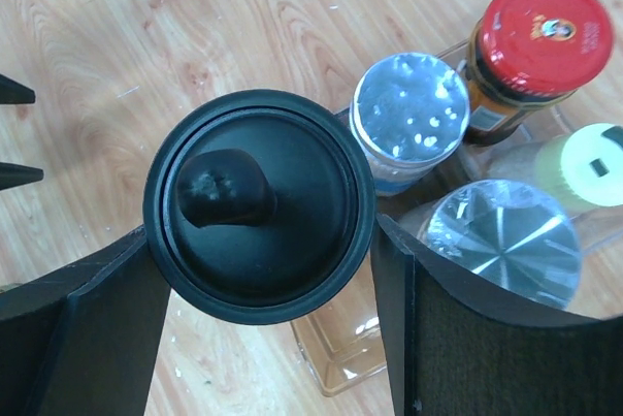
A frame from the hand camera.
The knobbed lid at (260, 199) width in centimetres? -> 6.0 cm
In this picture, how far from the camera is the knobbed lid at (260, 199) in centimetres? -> 9.1 cm
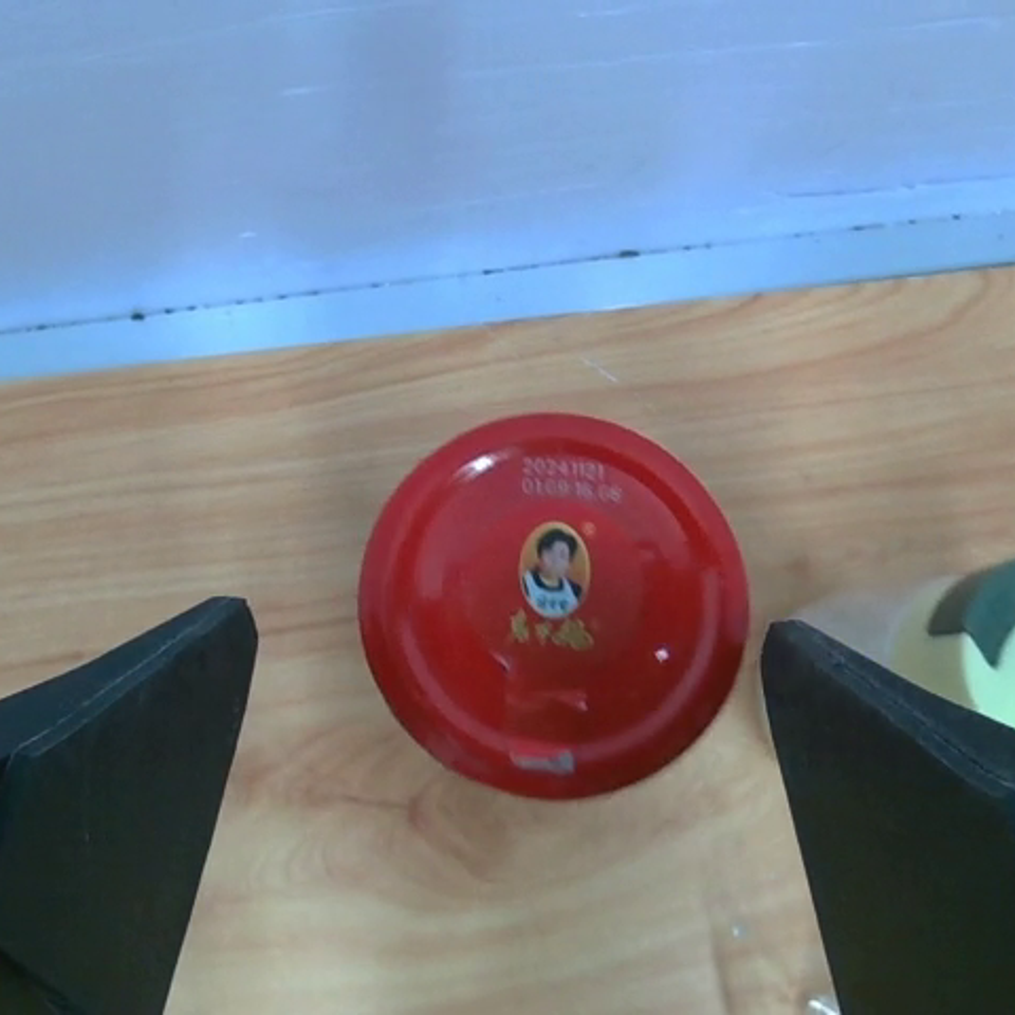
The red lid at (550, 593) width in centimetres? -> 6.4 cm
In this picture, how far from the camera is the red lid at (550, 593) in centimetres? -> 14.8 cm
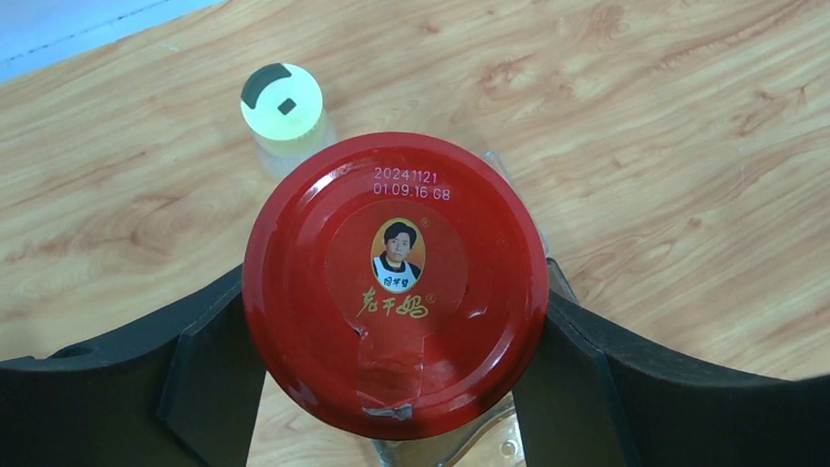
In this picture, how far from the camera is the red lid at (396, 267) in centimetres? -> 9.9 cm
